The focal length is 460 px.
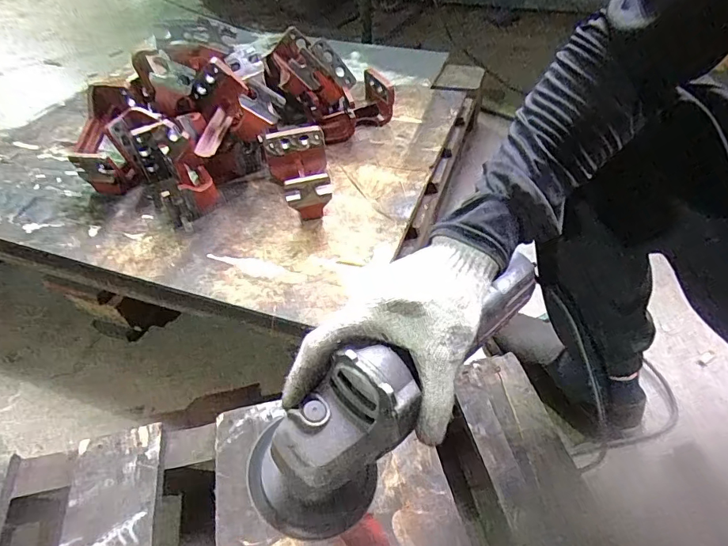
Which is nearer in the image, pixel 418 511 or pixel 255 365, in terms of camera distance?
pixel 418 511

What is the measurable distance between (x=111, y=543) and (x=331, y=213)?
52.5 cm

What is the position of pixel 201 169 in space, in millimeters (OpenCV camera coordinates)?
(-276, -175, 778)

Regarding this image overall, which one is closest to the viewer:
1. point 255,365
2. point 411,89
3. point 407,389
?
point 407,389

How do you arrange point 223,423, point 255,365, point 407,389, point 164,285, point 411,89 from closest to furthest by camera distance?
point 407,389 → point 223,423 → point 164,285 → point 255,365 → point 411,89

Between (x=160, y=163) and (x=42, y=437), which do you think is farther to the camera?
(x=160, y=163)

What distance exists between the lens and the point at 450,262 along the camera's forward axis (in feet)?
1.044

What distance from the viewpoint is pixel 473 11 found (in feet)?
5.901

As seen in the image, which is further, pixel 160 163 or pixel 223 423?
pixel 160 163

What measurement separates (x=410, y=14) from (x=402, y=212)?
1329 millimetres

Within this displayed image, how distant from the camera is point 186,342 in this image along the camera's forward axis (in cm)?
79.8

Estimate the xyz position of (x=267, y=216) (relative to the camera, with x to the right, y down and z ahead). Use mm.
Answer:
(-162, -95, 773)

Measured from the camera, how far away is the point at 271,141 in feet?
2.617

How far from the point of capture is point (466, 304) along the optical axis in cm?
30.5

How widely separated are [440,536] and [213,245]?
20.28 inches

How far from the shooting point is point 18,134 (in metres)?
1.025

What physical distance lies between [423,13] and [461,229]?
5.715ft

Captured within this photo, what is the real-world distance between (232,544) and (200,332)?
40.2 cm

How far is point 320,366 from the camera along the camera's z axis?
0.306 metres

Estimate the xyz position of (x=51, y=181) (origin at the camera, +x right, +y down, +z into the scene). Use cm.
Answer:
(-60.6, -17.7, 88.9)

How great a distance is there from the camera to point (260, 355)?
0.766 meters

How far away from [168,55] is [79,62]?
1254 mm

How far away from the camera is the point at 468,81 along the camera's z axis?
1.118 metres
